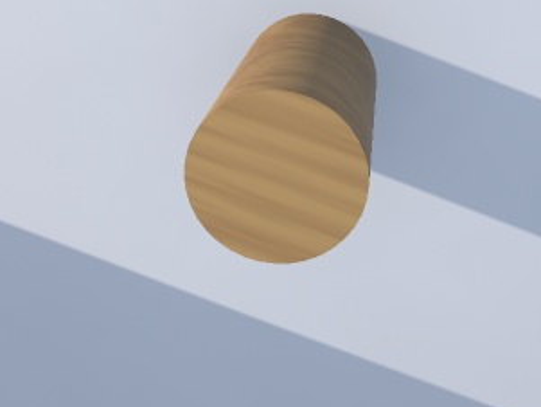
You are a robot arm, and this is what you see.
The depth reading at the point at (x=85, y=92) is 235 millimetres.
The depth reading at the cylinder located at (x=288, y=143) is 160 millimetres.
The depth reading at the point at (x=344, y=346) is 254 millimetres.
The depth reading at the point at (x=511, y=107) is 222 millimetres.
